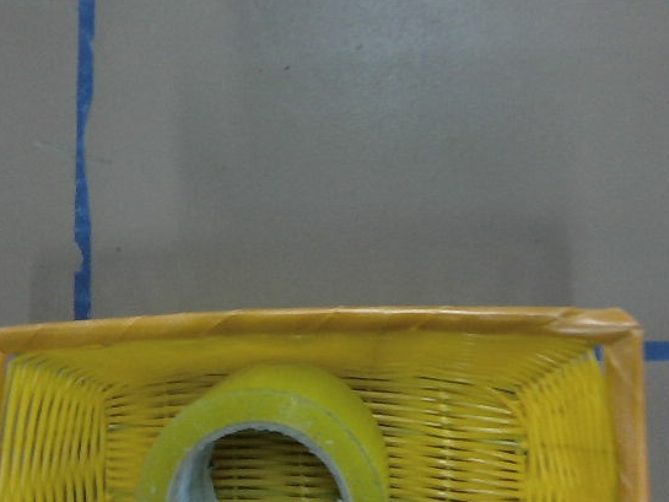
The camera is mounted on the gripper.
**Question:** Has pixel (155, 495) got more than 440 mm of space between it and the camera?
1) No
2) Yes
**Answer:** 1) No

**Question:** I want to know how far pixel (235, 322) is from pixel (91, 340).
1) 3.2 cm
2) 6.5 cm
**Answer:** 2) 6.5 cm

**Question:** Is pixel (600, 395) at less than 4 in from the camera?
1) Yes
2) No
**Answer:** 2) No

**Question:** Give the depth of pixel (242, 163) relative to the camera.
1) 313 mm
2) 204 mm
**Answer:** 1) 313 mm

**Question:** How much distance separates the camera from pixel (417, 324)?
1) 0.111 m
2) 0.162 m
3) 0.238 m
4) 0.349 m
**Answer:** 3) 0.238 m

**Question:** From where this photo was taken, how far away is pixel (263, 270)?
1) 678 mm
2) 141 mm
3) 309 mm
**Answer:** 3) 309 mm

